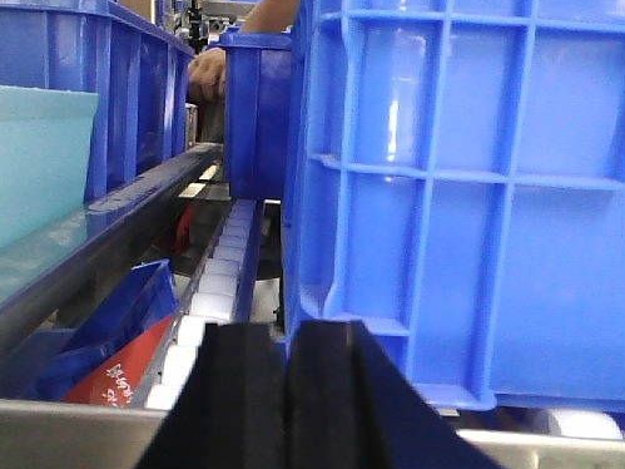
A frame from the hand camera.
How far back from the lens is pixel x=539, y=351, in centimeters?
~26.0 cm
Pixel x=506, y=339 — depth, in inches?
~10.1 in
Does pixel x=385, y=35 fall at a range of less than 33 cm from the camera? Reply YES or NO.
YES
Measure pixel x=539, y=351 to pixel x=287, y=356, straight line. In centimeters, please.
~18.5 cm
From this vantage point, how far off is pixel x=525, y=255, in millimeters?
~243 mm
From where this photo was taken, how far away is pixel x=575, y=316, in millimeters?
~257 mm
